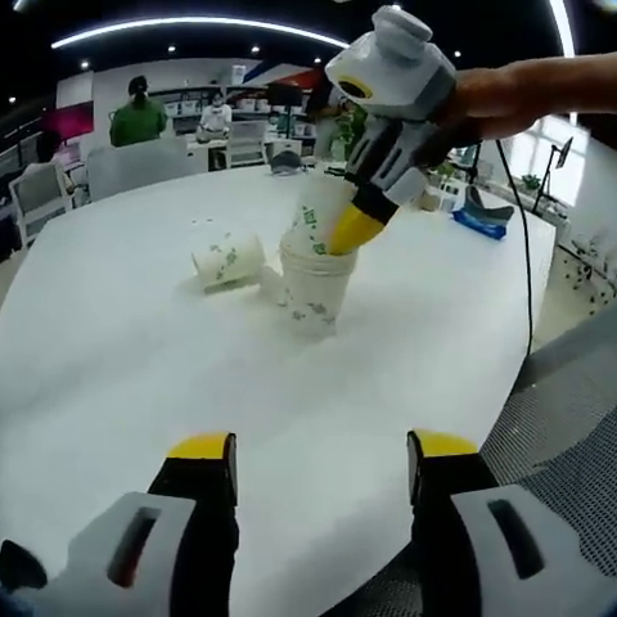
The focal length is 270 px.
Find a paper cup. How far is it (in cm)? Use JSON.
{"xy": [234, 257], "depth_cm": 32.0}
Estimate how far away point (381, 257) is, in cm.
45.7
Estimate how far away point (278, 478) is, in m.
0.168
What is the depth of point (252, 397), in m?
0.222
